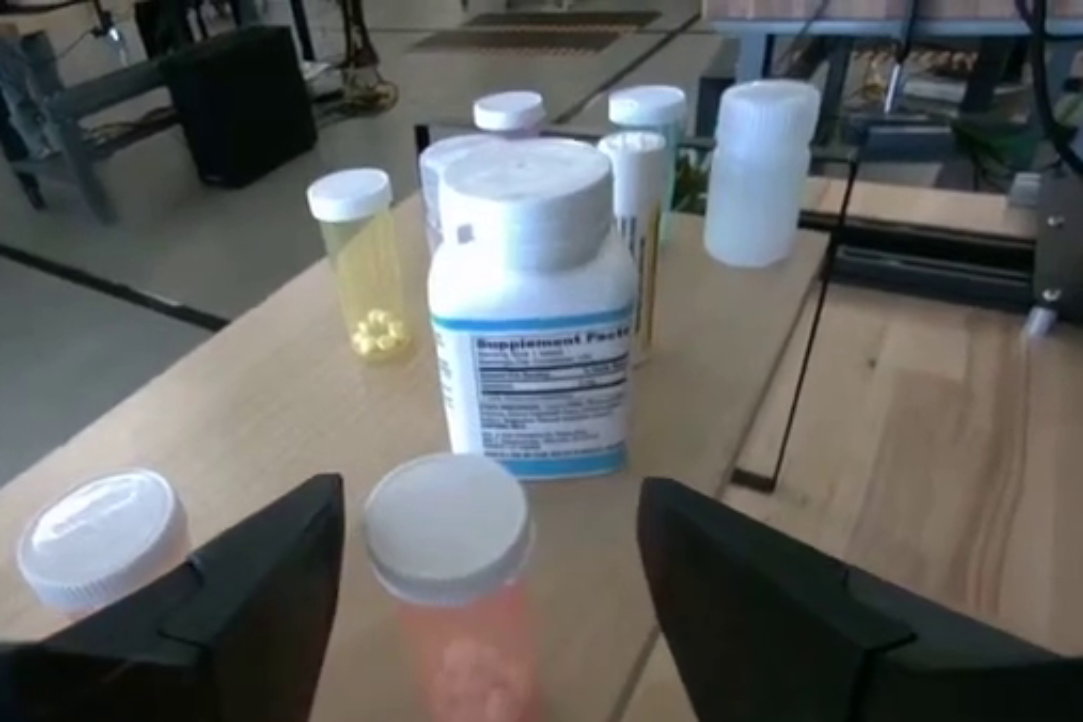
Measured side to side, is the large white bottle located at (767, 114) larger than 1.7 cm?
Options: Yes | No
Yes
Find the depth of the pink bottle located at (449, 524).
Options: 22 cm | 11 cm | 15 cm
11 cm
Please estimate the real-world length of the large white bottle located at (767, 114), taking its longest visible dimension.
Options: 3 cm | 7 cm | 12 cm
7 cm
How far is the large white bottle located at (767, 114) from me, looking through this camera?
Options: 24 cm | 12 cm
24 cm
